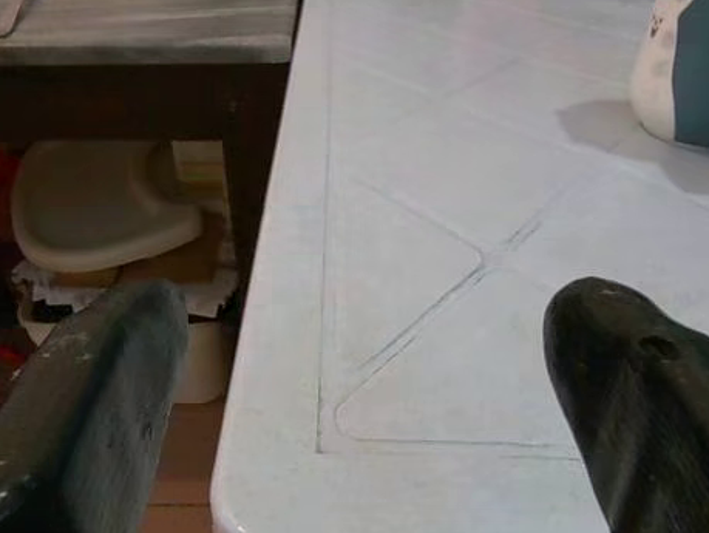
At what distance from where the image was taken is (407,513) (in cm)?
16.1

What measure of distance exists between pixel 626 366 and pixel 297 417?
0.402ft

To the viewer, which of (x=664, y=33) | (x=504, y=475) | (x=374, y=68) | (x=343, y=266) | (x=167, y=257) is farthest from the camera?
(x=167, y=257)

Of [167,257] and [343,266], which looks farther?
[167,257]

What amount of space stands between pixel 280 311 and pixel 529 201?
134 millimetres

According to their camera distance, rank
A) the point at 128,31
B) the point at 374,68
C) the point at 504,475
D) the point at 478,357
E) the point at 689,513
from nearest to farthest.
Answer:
the point at 689,513 < the point at 504,475 < the point at 478,357 < the point at 374,68 < the point at 128,31

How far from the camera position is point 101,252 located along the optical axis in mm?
914

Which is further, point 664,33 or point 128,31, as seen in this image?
point 128,31

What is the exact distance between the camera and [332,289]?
9.28 inches

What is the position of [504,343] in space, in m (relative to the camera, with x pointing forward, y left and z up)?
(0.214, -0.051, -0.026)

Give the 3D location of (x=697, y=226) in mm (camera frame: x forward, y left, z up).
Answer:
(279, -149, 17)

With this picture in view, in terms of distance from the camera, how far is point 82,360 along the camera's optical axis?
0.07m

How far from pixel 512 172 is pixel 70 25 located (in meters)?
0.40

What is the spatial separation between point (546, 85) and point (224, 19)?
27.3 cm

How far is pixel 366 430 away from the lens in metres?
0.18

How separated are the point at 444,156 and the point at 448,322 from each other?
0.430 ft

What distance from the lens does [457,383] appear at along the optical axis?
0.650ft

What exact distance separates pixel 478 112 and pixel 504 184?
0.293 feet

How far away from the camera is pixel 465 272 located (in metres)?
0.25

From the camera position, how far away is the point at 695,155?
33.5cm

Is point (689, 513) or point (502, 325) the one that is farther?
point (502, 325)

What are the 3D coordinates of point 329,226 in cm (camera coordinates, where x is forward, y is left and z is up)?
(27.2, 1.1, 1.7)

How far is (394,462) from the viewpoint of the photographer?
174 millimetres
